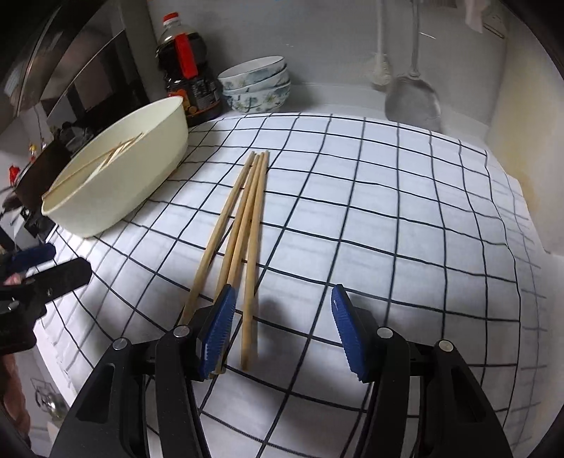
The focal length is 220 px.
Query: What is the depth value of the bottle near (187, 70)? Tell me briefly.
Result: The bottle near (187, 70) sits 267 mm from the camera.
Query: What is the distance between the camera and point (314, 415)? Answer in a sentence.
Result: Seen from the camera, point (314, 415) lies at a depth of 97 mm.
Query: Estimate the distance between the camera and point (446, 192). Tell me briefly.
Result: Point (446, 192) is at a depth of 185 mm.
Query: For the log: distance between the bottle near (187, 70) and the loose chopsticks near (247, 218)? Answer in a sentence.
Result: The bottle near (187, 70) and the loose chopsticks near (247, 218) sit about 323 mm from each other.
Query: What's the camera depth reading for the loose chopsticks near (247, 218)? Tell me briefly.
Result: The loose chopsticks near (247, 218) sit 188 mm from the camera.
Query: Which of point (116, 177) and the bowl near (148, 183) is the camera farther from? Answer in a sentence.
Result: Of the pair point (116, 177) and the bowl near (148, 183), the one farther out is the bowl near (148, 183).
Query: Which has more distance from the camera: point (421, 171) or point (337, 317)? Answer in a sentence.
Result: Of point (337, 317) and point (421, 171), the one with the larger depth is point (421, 171).
